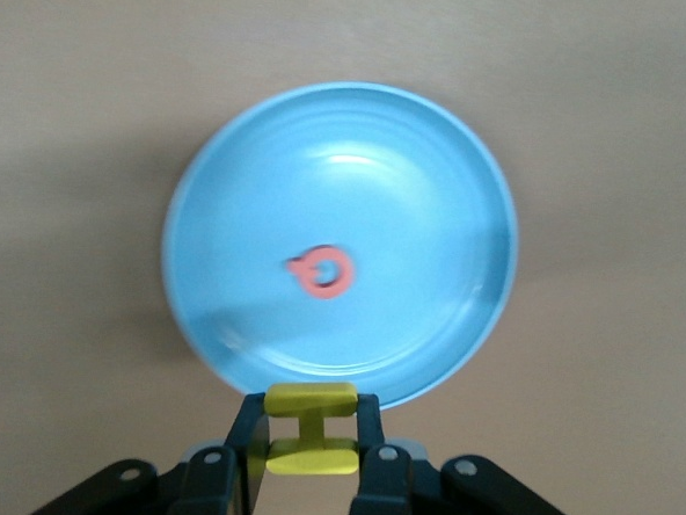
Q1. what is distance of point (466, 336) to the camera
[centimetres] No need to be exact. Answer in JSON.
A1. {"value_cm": 28}

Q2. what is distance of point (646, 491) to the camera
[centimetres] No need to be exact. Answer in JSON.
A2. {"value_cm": 37}

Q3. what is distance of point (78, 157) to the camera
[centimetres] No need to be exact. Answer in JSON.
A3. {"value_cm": 24}

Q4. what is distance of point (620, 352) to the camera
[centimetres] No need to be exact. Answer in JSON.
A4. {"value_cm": 32}

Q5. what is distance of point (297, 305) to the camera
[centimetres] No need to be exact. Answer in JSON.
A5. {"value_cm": 28}

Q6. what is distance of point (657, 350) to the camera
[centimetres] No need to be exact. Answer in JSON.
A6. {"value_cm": 33}

